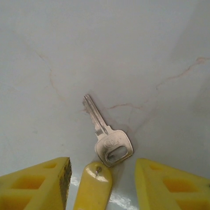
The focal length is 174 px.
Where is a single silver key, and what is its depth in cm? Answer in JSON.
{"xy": [108, 137], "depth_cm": 12.1}
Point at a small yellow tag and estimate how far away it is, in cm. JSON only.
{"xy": [93, 185], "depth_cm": 11.4}
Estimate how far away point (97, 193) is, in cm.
11.3
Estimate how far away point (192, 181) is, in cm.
6.7
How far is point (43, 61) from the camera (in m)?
0.15
